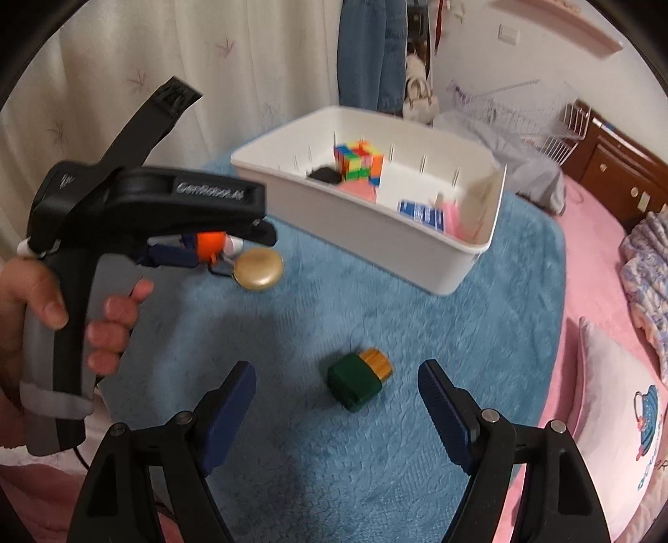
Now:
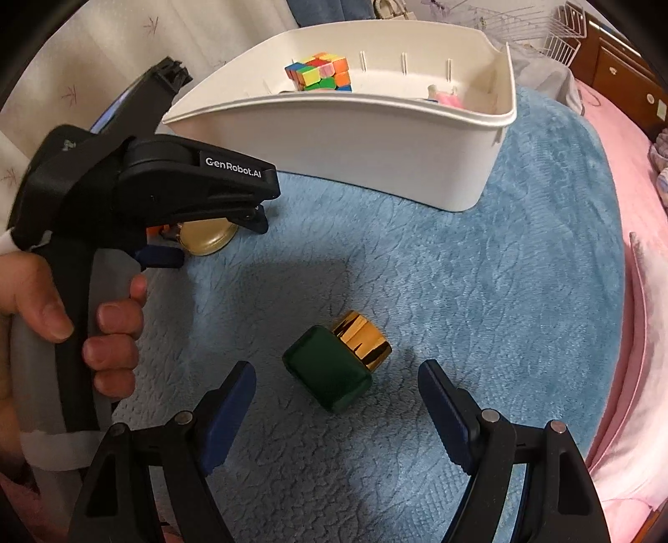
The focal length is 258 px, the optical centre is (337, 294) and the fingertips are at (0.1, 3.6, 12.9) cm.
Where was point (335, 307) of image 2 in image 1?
[353, 344]
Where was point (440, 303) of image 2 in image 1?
[421, 352]
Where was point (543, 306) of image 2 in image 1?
[489, 361]
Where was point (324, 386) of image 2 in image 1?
[351, 388]
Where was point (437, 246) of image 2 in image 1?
[423, 316]
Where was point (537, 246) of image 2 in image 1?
[490, 323]
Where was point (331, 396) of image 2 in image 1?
[357, 395]
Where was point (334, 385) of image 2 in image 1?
[360, 389]
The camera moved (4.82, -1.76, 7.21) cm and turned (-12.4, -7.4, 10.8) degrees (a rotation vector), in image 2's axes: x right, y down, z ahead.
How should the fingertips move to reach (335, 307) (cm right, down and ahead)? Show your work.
In image 1: (353, 344)
Lens distortion: small
Corrected for the turn = (353, 344) rotated by (12.4, 7.4, -10.8) degrees = (390, 281)
Parallax in x = 390 - 335 = 55 px
Pixels from centre = 390 - 337 = 53 px
Depth = (focal length * move right - pixels from centre * move ahead) / parallax = (258 * 4.82 - 53 * 7.21) / 55 = (1243.56 - 382.13) / 55 = 861.43 / 55 = 15.7 cm
Right of the camera = (x - centre x) * depth / focal length = (335 - 337) * 15.7 / 258 = -0.1 cm
Down from the camera = (y - centre y) * depth / focal length = (307 - 294) * 15.7 / 258 = 0.8 cm
From the fingertips = (right, down, depth) - fingertips = (-0.1, 0.8, 15.7) - (0.1, 3.6, 12.9) = (-0.2, -2.8, 2.8) cm
Would closing now pinch that exact spot? no
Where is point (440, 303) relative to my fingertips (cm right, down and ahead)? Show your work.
In image 1: (421, 352)
Lens distortion: too large to triangulate
Estimated depth ≈ 13.8 cm
Right of the camera ≈ 5.8 cm
Down from the camera ≈ 0.5 cm
From the fingertips = (right, down, depth) - fingertips = (5.8, 0.5, 13.8) - (0.1, 3.6, 12.9) = (5.7, -3.1, 0.9) cm
Would closing now pinch that exact spot? no
